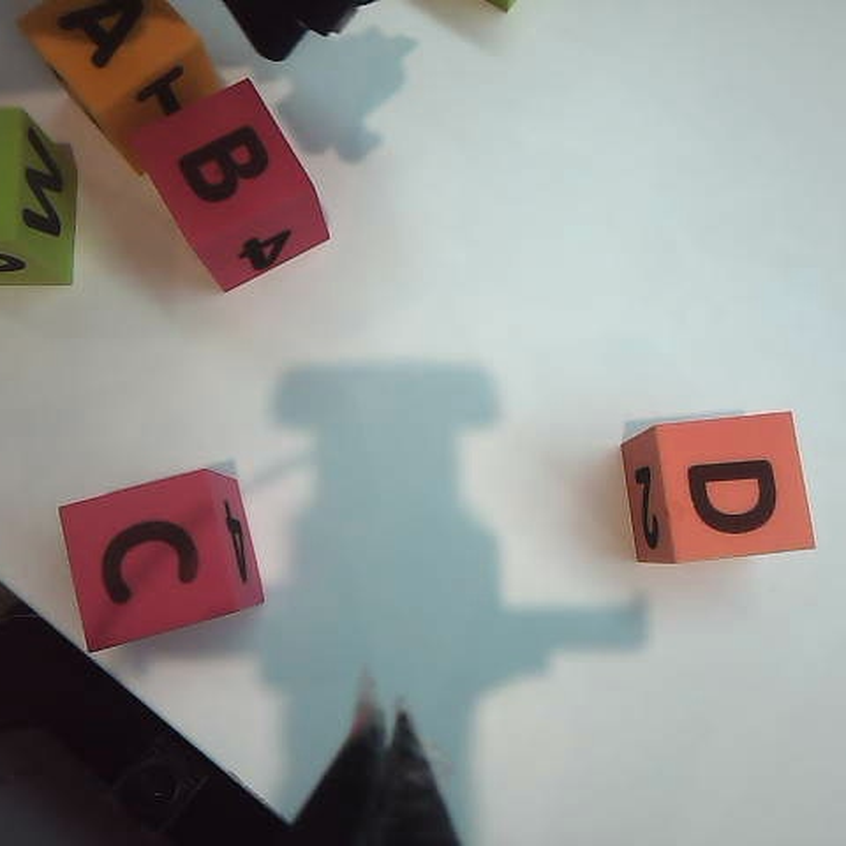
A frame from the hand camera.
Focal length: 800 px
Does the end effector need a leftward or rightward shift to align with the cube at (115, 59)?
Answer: left
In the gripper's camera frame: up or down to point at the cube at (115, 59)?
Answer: up
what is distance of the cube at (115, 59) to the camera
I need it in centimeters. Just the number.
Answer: 30.1
